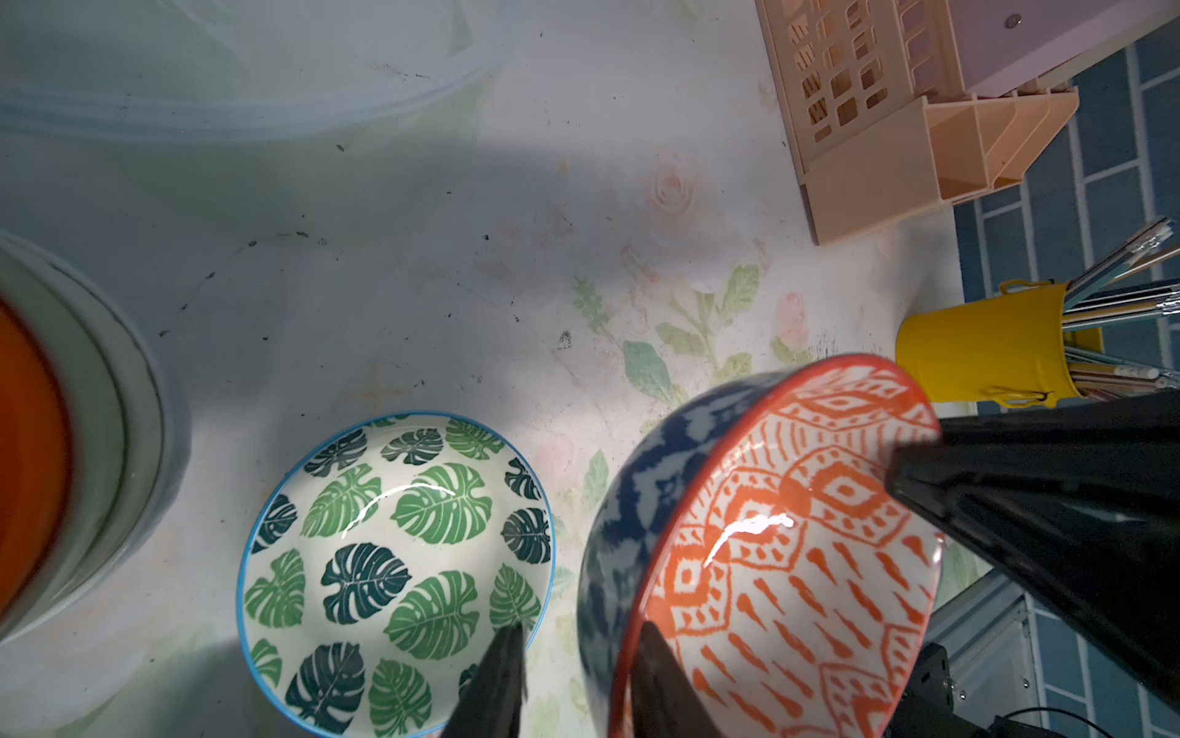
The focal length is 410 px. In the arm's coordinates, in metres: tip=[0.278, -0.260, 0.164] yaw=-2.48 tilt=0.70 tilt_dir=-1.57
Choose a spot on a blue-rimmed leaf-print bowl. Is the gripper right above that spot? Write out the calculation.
Blue-rimmed leaf-print bowl: at (399, 557)
Spot straight below the gripper: (577, 627)
Offset right in the image ~ -0.027 m
Offset up in the image ~ -0.018 m, ignoring height (the point only appears above the landing spot because of the viewpoint)
Image right, in the arm's axes = (cos(yaw), sin(yaw)) = (cos(-2.48), sin(-2.48)) = (-0.789, -0.614)
Image up, in the arm's axes = (-sin(yaw), cos(yaw)) = (0.614, -0.789)
Move = offset right * image right + offset up * image up = -0.027 * (-0.789, -0.614) + (-0.018) * (0.614, -0.789) = (0.010, 0.031) m
Target = tip + move = (0.278, -0.260) + (0.010, 0.031) = (0.288, -0.229) m
Length of the move = sqrt(0.010**2 + 0.031**2) = 0.033 m
Lined up (within 0.02 m)? 0.033 >= 0.02, so no
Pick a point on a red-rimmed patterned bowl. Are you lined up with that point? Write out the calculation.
Red-rimmed patterned bowl: at (756, 544)
Spot straight below the gripper: (577, 627)
Offset right in the image ~ 0.079 m
Offset up in the image ~ 0.003 m
Image right, in the arm's axes = (cos(yaw), sin(yaw)) = (cos(-2.48), sin(-2.48)) = (-0.789, -0.614)
Image up, in the arm's axes = (-sin(yaw), cos(yaw)) = (0.614, -0.789)
Move = offset right * image right + offset up * image up = 0.079 * (-0.789, -0.614) + 0.003 * (0.614, -0.789) = (-0.060, -0.051) m
Target = tip + move = (0.278, -0.260) + (-0.060, -0.051) = (0.218, -0.311) m
Length of the move = sqrt((-0.060)**2 + (-0.051)**2) = 0.079 m
Lined up (within 0.02 m)? 0.079 >= 0.02, so no
